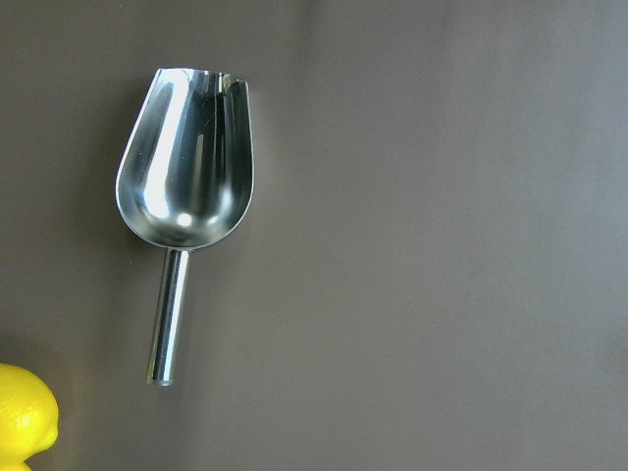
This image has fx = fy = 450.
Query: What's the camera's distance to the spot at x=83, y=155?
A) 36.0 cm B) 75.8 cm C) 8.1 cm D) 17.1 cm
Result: A)
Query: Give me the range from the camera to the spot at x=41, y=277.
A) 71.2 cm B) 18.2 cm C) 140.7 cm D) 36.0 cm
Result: D)
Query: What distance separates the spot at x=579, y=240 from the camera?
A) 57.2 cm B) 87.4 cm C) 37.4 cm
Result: C)
